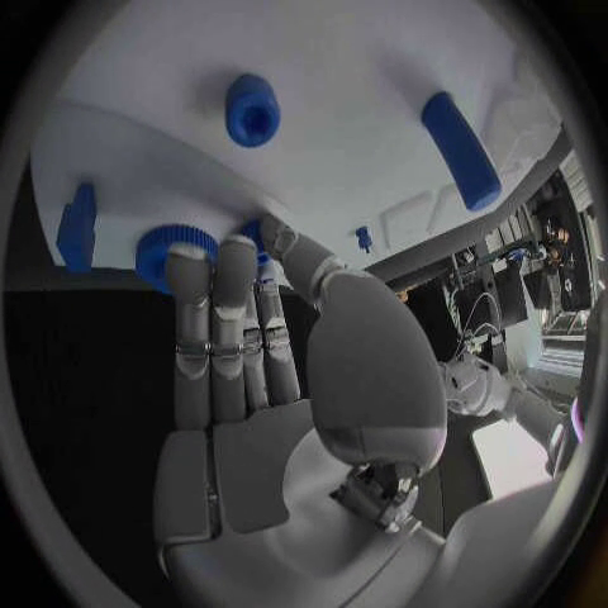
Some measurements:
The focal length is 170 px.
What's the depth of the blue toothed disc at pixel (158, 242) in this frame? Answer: Approximately 79 mm
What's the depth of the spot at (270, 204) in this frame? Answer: Approximately 101 mm
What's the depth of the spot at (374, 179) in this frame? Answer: Approximately 97 mm
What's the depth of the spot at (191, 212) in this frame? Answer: Approximately 83 mm
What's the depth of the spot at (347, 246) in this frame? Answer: Approximately 196 mm
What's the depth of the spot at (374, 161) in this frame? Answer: Approximately 82 mm
